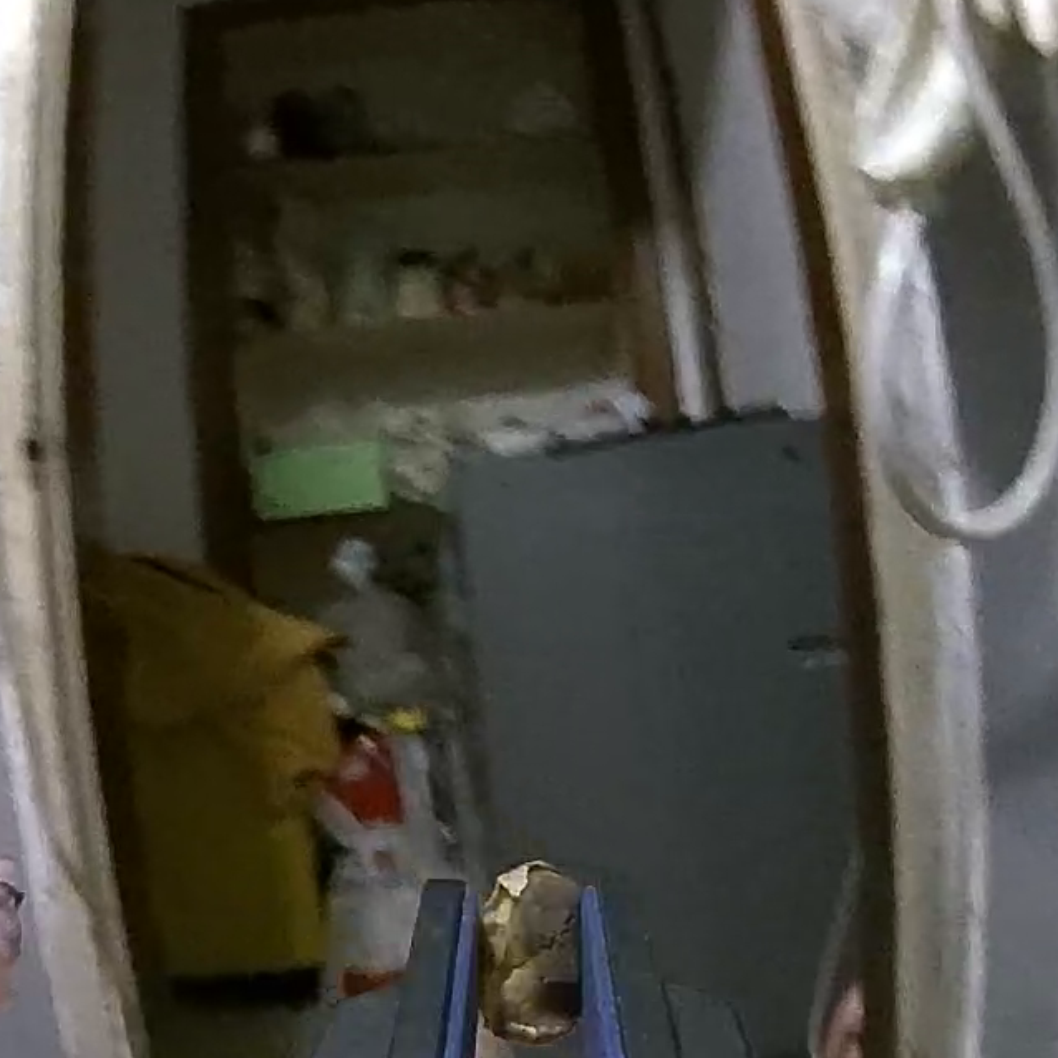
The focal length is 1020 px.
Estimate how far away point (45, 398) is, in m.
0.76
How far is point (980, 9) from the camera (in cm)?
53.2
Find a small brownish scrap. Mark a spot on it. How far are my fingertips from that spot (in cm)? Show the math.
Where the fingertips would meet: pixel (520, 923), depth ≈ 12.9 cm
Small brownish scrap: pixel (533, 949), depth ≈ 11.5 cm
Ahead = object depth − fingertip depth = 11.5 − 12.9 = -1.4 cm
Right of the fingertips ≈ 0.1 cm
Down from the fingertips ≈ -0.1 cm
Total distance = √(ahead² + right² + down²) = √((-1.4)² + 0.1² + (-0.1)²) = 1.4 cm
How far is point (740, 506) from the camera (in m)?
1.14
